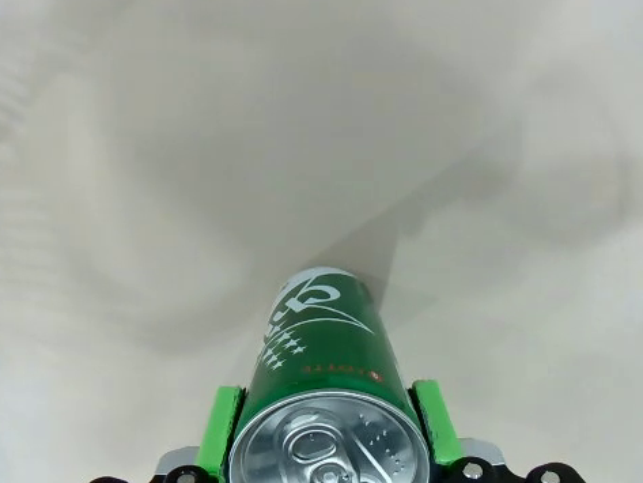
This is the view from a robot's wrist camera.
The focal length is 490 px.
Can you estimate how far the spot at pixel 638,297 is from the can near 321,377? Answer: 21.6 cm
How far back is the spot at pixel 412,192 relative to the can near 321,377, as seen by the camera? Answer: 11.6 cm
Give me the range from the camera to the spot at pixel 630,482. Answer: 26.2 cm
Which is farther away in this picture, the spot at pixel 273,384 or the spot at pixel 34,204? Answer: The spot at pixel 34,204
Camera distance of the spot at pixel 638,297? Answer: 23.7 cm
